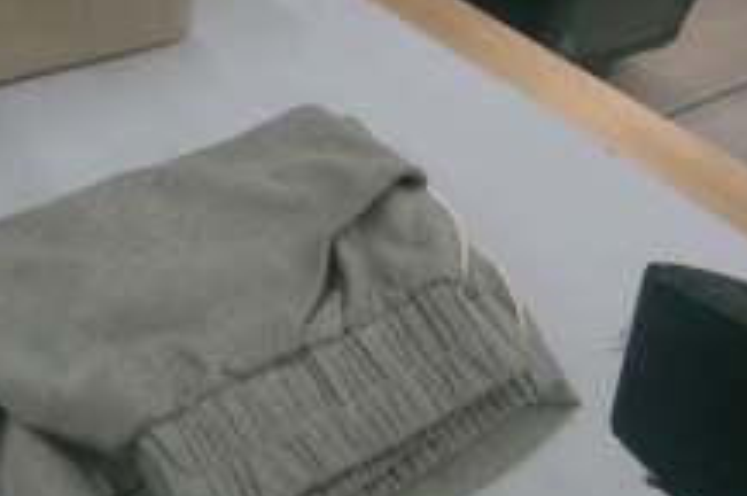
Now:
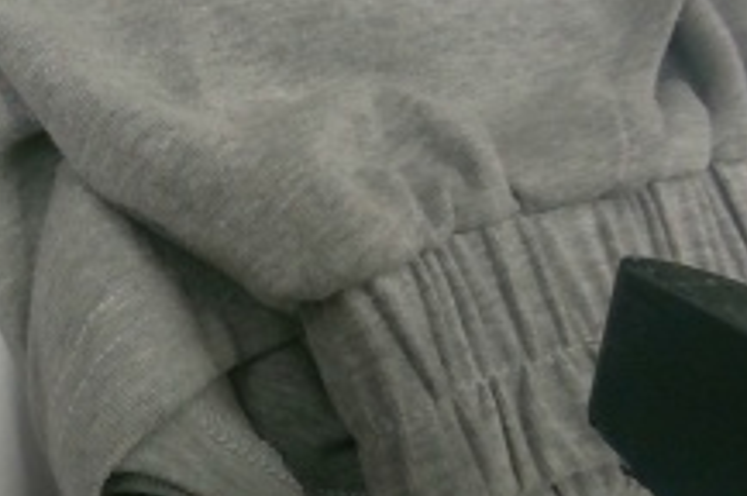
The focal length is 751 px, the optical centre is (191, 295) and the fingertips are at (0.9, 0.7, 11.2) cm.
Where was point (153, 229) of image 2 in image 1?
[52, 435]
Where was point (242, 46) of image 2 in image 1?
[89, 337]
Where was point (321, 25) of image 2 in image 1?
[131, 316]
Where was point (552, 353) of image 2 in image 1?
[263, 446]
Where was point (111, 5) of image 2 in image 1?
[21, 334]
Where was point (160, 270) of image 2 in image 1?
[62, 455]
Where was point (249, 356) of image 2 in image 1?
[124, 492]
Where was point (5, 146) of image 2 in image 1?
out of view
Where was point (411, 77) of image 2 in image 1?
[190, 328]
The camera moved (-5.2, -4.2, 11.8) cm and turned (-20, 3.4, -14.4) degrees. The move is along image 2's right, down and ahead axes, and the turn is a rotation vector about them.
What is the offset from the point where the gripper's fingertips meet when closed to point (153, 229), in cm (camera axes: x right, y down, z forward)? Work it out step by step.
Same point in image 1: (52, 435)
Lens distortion: small
Without the rotation = (52, 435) rotated by (20, -3.4, 14.4) degrees = (7, 127)
Parallax in x = 7 - 153 = -146 px
Pixels from centre = 7 - 191 = -184 px
Depth = (focal length * move right - pixels from centre * move ahead) / parallax = (751 * (-5.2) - (-184) * 11.8) / (-146) = (-3905.2 - (-2171.2)) / (-146) = -1734 / (-146) = 11.9 cm
Right of the camera = (x - centre x) * depth / focal length = (153 - 191) * 11.9 / 751 = -0.6 cm
Down from the camera = (y - centre y) * depth / focal length = (229 - 295) * 11.9 / 751 = -1.0 cm
From the fingertips = (right, down, depth) - fingertips = (-0.6, -1.0, 11.9) - (0.9, 0.7, 11.2) = (-1.5, -1.7, 0.7) cm
Would the fingertips close on that exact spot? maybe
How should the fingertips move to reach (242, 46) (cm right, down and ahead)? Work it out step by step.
Same point in image 1: (89, 337)
Lens distortion: small
Without the rotation = (89, 337) rotated by (20, -3.4, 14.4) degrees = (64, 35)
Parallax in x = 64 - 242 = -178 px
Pixels from centre = 64 - 191 = -127 px
Depth = (focal length * move right - pixels from centre * move ahead) / parallax = (751 * (-5.2) - (-127) * 11.8) / (-178) = (-3905.2 - (-1498.6)) / (-178) = -2406.6 / (-178) = 13.5 cm
Right of the camera = (x - centre x) * depth / focal length = (242 - 191) * 13.5 / 751 = 0.9 cm
Down from the camera = (y - centre y) * depth / focal length = (46 - 295) * 13.5 / 751 = -4.5 cm
From the fingertips = (right, down, depth) - fingertips = (0.9, -4.5, 13.5) - (0.9, 0.7, 11.2) = (0.0, -5.2, 2.3) cm
Would the fingertips close on that exact spot? no
